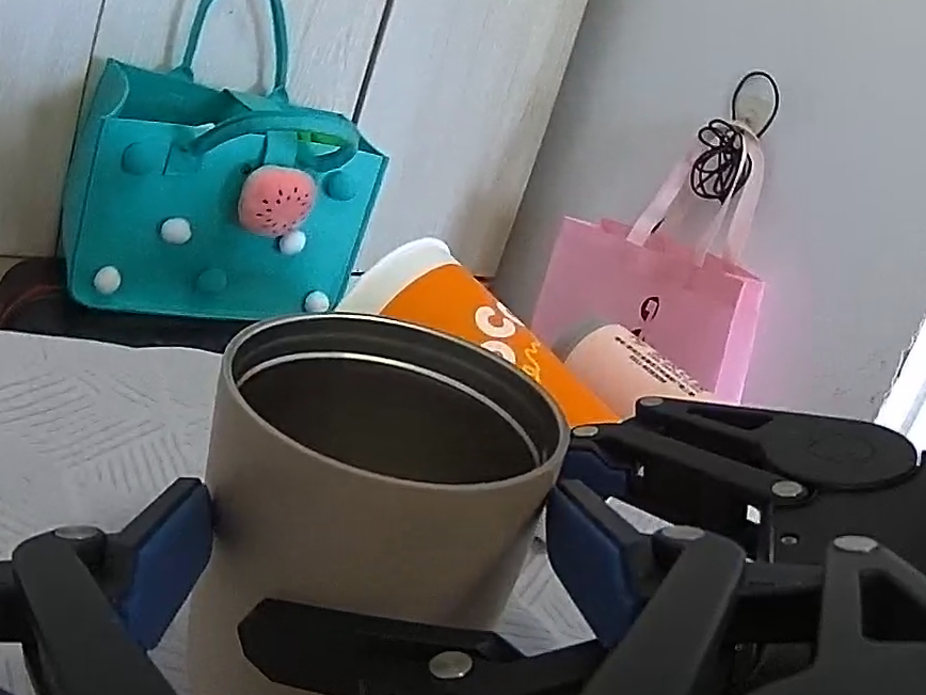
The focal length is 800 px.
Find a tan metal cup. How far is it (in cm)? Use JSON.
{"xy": [353, 523], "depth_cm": 12.9}
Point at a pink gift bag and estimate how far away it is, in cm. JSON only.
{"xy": [668, 278], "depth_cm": 93.8}
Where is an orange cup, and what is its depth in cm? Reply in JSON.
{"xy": [418, 282], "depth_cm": 35.1}
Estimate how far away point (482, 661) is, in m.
0.120
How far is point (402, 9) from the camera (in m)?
0.969
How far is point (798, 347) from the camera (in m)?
0.840
